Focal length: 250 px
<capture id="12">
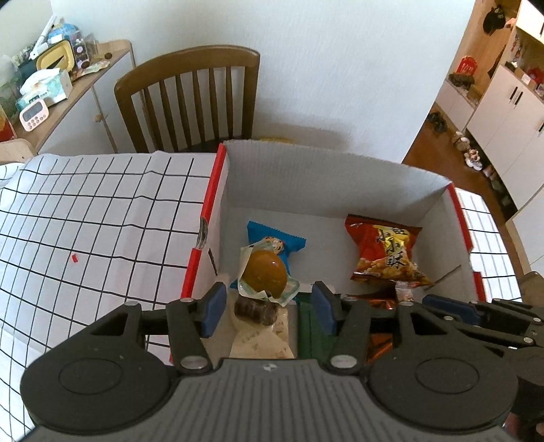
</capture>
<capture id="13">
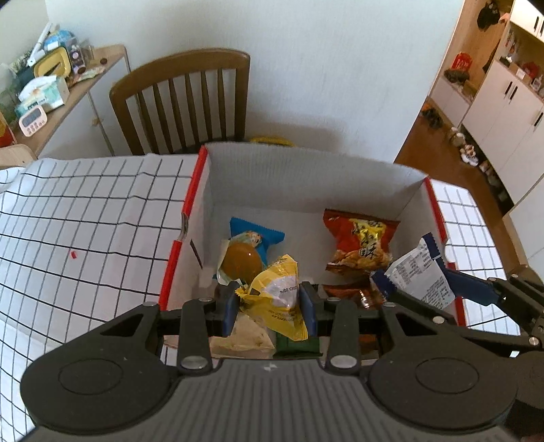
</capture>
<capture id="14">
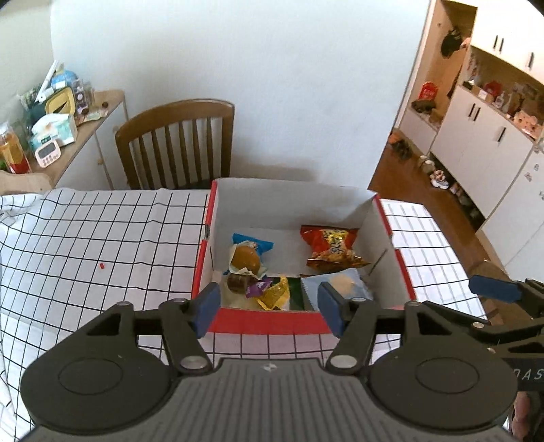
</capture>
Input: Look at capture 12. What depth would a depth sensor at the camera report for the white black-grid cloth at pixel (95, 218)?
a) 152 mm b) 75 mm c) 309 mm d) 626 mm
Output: c) 309 mm
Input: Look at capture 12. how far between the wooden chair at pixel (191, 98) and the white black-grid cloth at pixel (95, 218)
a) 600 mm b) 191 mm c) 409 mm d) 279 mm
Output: a) 600 mm
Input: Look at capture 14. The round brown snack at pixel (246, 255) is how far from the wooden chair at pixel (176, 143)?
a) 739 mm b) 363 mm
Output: a) 739 mm
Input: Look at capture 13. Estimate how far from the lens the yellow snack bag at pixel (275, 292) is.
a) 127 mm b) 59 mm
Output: a) 127 mm
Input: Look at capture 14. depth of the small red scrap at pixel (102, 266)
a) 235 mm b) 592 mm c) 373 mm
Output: c) 373 mm
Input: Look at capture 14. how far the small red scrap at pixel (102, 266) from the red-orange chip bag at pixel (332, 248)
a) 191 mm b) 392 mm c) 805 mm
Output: b) 392 mm
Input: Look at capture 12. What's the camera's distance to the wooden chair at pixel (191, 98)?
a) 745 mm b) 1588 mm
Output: a) 745 mm
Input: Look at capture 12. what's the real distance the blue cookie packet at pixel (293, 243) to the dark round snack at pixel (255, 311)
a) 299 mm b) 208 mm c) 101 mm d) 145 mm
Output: c) 101 mm
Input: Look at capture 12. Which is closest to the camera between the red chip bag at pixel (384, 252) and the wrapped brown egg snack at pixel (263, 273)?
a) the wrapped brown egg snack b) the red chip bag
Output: a) the wrapped brown egg snack
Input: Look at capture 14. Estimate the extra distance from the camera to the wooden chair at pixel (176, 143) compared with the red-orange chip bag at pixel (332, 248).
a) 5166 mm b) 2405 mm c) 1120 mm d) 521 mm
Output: d) 521 mm
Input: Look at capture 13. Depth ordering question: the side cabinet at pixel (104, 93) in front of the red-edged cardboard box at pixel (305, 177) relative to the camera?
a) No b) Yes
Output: a) No
